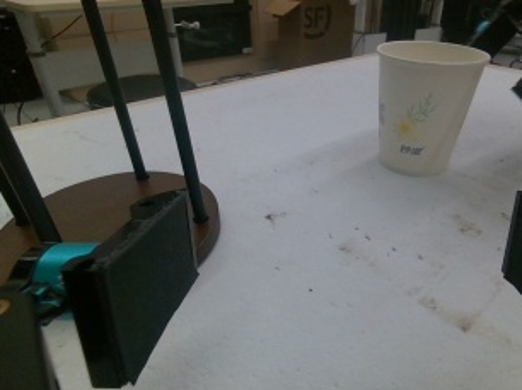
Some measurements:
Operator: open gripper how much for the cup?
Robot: 0.058 m.
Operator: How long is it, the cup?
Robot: 0.100 m.
